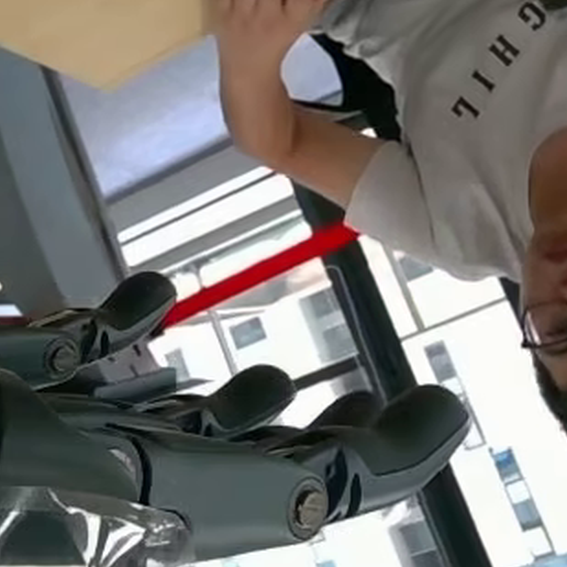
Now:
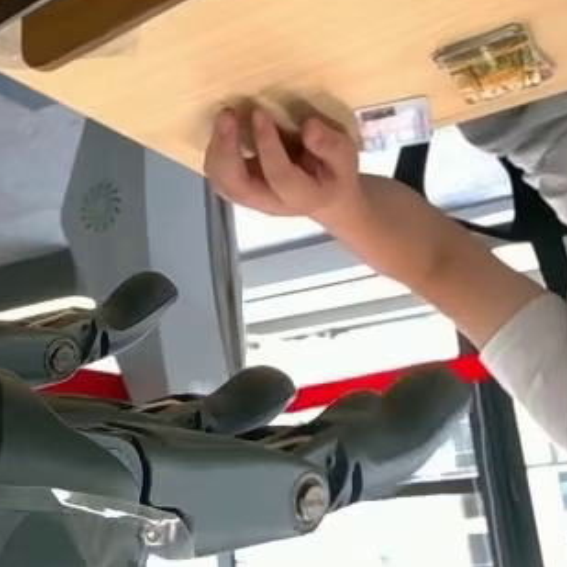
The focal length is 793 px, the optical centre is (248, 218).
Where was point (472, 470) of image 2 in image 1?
[353, 350]
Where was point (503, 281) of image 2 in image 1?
[351, 141]
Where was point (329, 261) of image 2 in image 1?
[183, 192]
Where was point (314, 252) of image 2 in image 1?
[167, 187]
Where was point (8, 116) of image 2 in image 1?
out of view
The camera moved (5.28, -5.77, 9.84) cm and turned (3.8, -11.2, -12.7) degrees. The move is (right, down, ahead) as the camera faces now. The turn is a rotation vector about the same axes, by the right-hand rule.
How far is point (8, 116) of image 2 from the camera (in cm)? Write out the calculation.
In image 1: out of view, so can't triangulate
Depth by eye ≈ 214.1 cm
